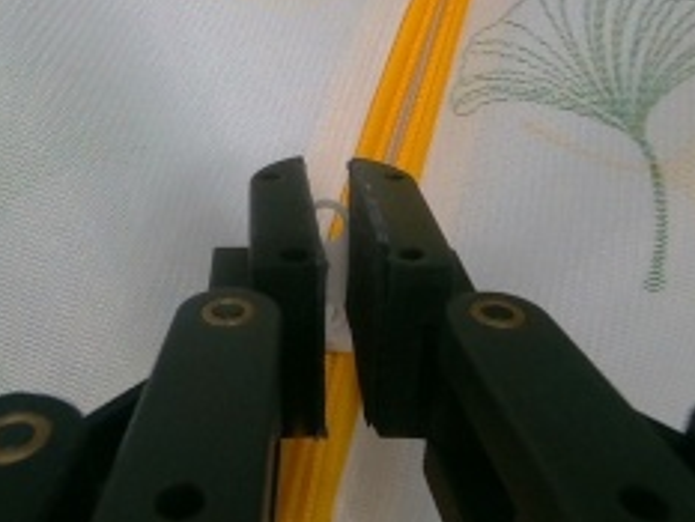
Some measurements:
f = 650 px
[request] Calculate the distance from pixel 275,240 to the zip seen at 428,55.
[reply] 0.065m
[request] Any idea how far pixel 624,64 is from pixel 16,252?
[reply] 0.122m
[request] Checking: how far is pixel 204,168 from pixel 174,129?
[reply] 0.009m
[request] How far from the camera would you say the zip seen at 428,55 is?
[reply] 0.127m
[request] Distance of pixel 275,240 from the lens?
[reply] 0.079m
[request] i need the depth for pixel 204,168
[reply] 0.111m
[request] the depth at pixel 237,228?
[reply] 0.110m
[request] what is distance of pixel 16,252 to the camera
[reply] 0.100m
